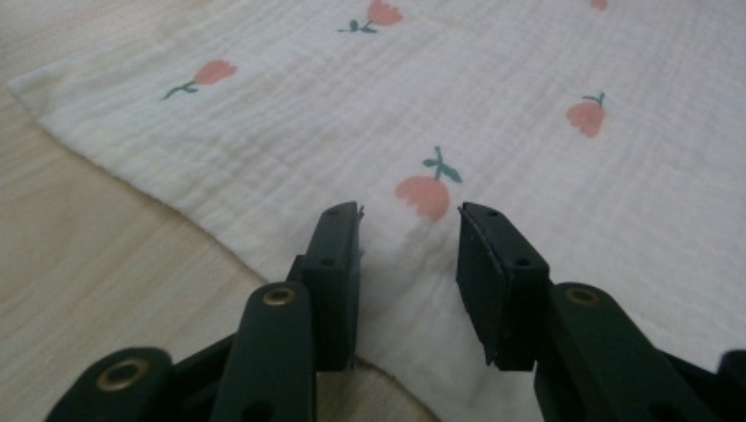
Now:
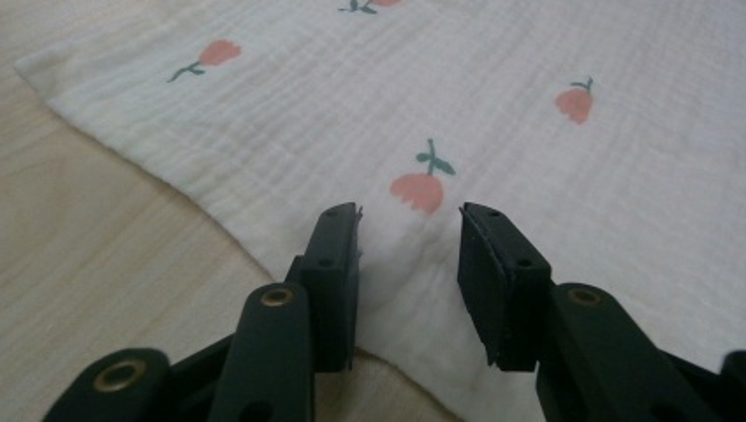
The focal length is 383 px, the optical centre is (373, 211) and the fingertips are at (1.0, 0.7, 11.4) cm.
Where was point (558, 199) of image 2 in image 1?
[566, 213]
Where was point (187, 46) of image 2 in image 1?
[182, 66]
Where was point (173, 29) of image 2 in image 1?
[169, 49]
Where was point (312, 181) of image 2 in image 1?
[308, 191]
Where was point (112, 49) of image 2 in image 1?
[107, 69]
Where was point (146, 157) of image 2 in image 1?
[136, 174]
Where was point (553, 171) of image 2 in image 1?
[561, 184]
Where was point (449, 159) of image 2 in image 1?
[456, 166]
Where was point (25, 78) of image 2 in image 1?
[17, 97]
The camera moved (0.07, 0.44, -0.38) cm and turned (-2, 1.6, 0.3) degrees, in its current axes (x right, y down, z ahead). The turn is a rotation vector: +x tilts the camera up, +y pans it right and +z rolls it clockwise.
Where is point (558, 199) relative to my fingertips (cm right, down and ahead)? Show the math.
Match in image 1: (566, 213)
Lens distortion: small
With the camera's turn undone = (566, 213) rotated by (2, -1.6, -0.3) degrees = (553, 199)
Disparity in x = 553 - 558 = -5 px, too small to triangulate
Depth ≈ 13.8 cm
Right of the camera = (x - centre x) · depth / focal length = (558 - 373) · 13.8 / 383 = 6.7 cm
Down from the camera = (y - centre y) · depth / focal length = (199 - 211) · 13.8 / 383 = -0.4 cm
Offset = (right, down, depth) - fingertips = (6.7, -0.4, 13.8) - (1.0, 0.7, 11.4) = (5.7, -1.1, 2.4) cm
Between the fingers? no
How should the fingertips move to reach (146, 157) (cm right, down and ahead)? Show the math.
Match in image 1: (136, 174)
Lens distortion: too large to triangulate
Depth ≈ 12.9 cm
Right of the camera = (x - centre x) · depth / focal length = (146 - 373) · 12.9 / 383 = -7.6 cm
Down from the camera = (y - centre y) · depth / focal length = (157 - 211) · 12.9 / 383 = -1.8 cm
Offset = (right, down, depth) - fingertips = (-7.6, -1.8, 12.9) - (1.0, 0.7, 11.4) = (-8.6, -2.5, 1.5) cm
Between the fingers? no
